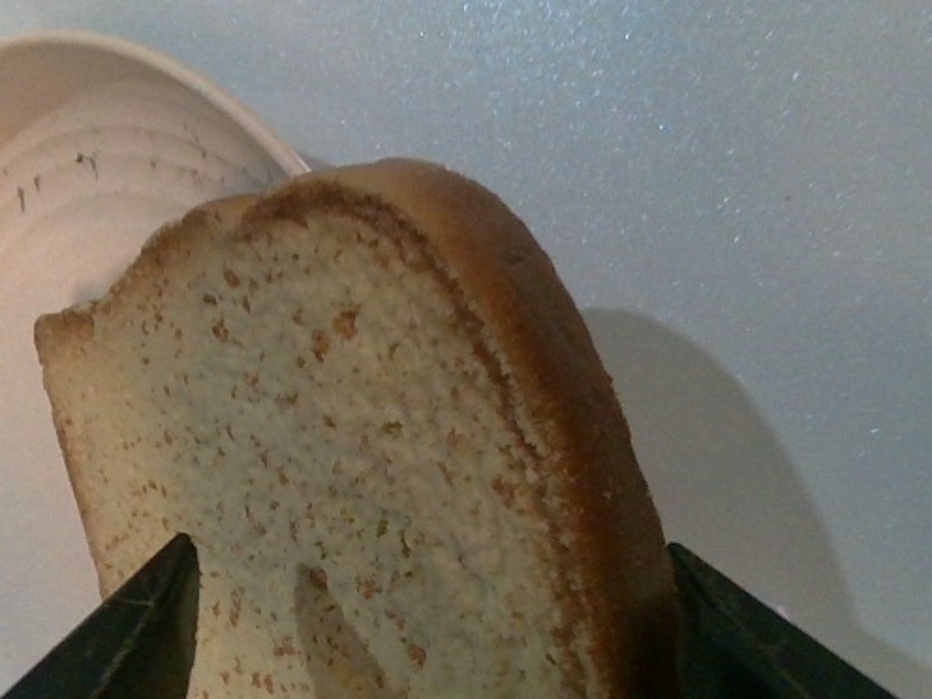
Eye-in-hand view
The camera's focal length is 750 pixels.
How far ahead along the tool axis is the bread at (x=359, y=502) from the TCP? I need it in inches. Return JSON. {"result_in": 0.2}
